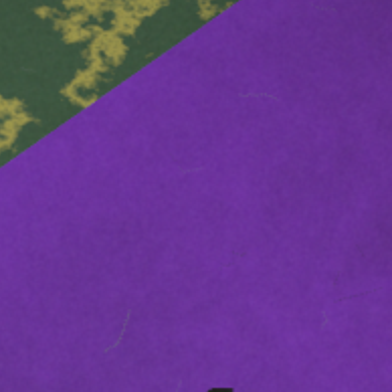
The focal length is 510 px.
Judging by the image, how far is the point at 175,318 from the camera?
0.208 meters

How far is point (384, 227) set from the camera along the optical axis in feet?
0.694

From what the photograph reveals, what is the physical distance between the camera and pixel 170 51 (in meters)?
0.253

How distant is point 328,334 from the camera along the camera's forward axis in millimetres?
197
